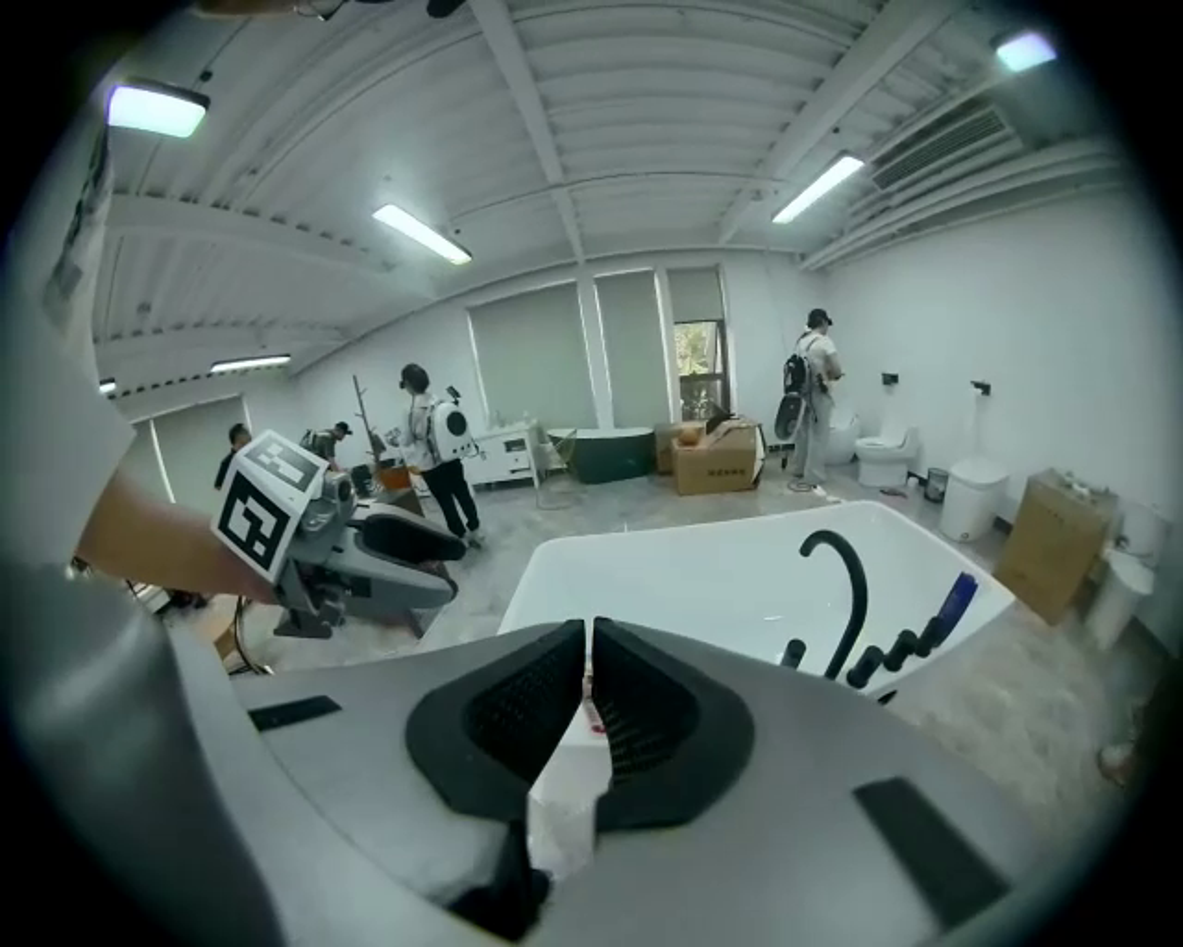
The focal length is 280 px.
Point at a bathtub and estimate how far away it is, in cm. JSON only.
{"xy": [601, 455], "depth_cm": 322.6}
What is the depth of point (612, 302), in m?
3.274
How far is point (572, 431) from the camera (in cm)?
291.4
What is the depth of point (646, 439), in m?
3.212
